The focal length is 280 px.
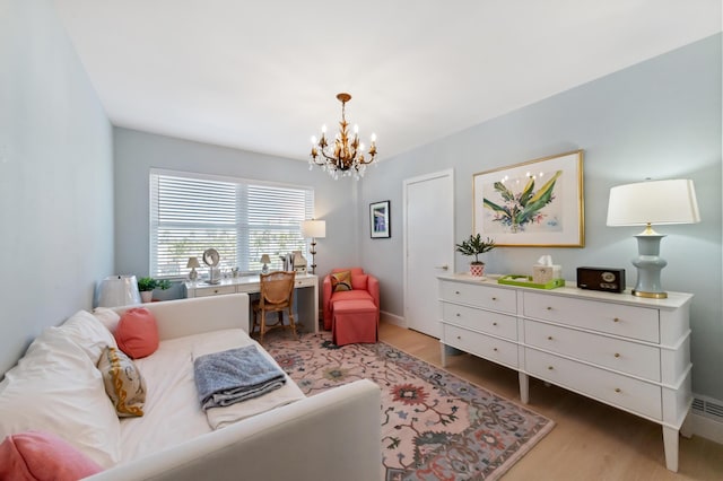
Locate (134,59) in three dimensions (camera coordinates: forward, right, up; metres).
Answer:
(1.91, -1.54, 1.23)

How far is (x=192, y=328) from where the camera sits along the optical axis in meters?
2.26

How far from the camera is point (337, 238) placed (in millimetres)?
4449

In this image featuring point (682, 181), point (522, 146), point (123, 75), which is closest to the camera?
point (682, 181)

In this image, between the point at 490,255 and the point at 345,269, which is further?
the point at 345,269

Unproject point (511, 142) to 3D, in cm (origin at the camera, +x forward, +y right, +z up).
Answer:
(267, 142, 93)

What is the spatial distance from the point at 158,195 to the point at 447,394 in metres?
3.62

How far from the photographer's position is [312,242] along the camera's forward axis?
423cm

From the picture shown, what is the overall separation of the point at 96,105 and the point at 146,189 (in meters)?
1.00

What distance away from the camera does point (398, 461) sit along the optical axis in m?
1.56

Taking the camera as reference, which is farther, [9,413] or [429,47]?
[429,47]

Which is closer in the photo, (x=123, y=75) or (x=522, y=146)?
(x=123, y=75)

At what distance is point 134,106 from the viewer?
256cm

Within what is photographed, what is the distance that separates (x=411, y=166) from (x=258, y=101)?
2.04m

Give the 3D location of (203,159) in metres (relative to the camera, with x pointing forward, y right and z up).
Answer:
(3.48, -1.95, 1.00)

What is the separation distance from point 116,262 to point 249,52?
2677 mm

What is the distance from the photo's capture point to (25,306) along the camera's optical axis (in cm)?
121

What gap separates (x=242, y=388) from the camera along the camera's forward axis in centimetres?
140

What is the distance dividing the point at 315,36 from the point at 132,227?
112 inches

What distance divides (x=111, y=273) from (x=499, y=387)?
3.81m

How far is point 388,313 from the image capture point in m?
4.10

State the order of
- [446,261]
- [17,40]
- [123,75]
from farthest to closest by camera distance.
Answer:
[446,261]
[123,75]
[17,40]

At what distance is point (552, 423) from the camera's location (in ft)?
6.05
